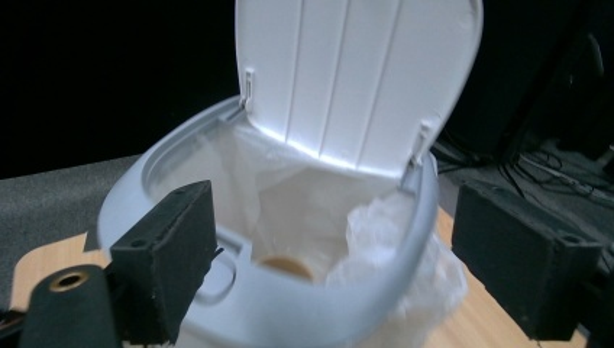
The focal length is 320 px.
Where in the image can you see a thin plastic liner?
(391, 224)

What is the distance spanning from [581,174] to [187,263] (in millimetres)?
2193

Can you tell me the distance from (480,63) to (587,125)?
34.77 inches

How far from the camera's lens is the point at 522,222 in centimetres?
6.6

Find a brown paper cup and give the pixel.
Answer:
[286, 266]

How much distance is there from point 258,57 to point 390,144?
0.406ft

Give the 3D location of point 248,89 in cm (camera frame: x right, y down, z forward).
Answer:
(-4.9, -7.1, 26.5)

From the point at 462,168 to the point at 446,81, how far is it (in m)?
1.569

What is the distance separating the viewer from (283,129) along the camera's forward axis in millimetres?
270

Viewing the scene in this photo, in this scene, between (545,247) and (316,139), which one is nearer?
(545,247)

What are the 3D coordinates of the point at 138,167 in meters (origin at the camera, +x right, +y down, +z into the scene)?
(-0.109, -0.004, 0.204)

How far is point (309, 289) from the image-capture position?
144mm

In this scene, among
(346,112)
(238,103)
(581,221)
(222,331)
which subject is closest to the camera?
(222,331)

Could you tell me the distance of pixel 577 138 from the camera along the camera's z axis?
1753 mm

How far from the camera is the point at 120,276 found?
59mm

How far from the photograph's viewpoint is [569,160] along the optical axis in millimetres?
1756

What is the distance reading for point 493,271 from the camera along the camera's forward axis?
7.5 cm

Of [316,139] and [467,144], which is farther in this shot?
[467,144]

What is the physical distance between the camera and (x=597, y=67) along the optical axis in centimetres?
122.0
